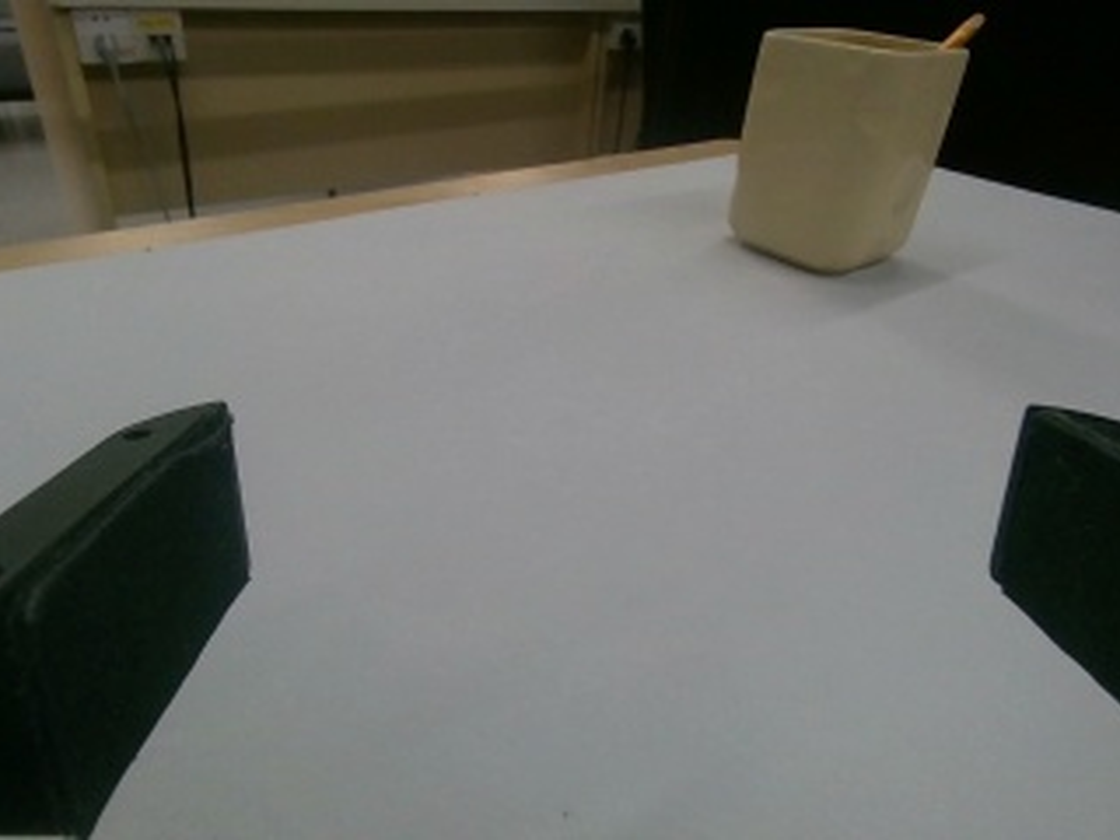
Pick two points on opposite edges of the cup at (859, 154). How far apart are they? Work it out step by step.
Actual span ≈ 9.8 cm
Edge pixels: (745, 130), (930, 169)
Apparent span = √((930 − 745)² + (169 − 130)²) = 189 px
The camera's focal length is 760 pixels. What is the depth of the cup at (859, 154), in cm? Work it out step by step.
Depth = focal length × actual span / apparent span = 760 × 9.8 / 189 = 39.4 cm
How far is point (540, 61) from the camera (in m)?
1.82
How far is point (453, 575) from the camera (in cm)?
20.6
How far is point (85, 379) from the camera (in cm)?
27.4
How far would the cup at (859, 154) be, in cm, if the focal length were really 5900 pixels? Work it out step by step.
Depth = focal length × actual span / apparent span = 5900 × 9.8 / 189 = 305.9 cm
